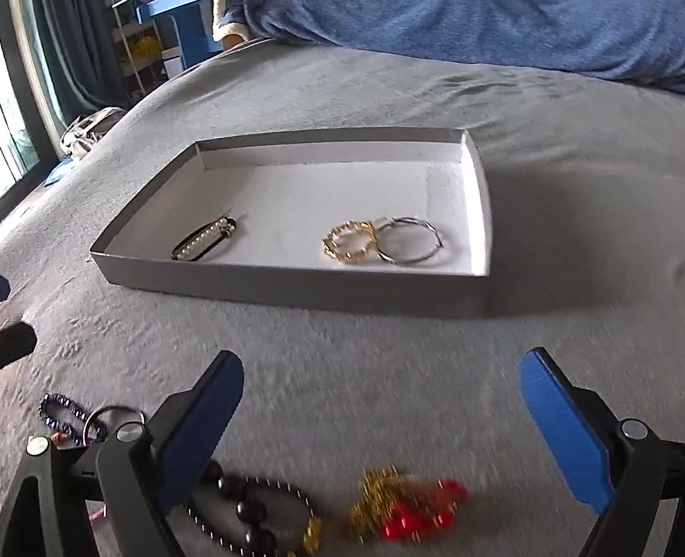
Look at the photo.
> camera to the grey tray at (293, 286) distance pls
Use m. Answer in a sentence.
Looking through the camera, the grey tray at (293, 286) is about 0.217 m away.
> depth from camera for pixel (524, 130)
Use m. Answer in a sentence.
The camera depth at pixel (524, 130) is 0.386 m.
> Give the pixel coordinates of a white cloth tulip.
I can't spot any white cloth tulip.
> Find a grey bedspread. Give the pixel, then the depth in m.
(655, 283), 0.199 m
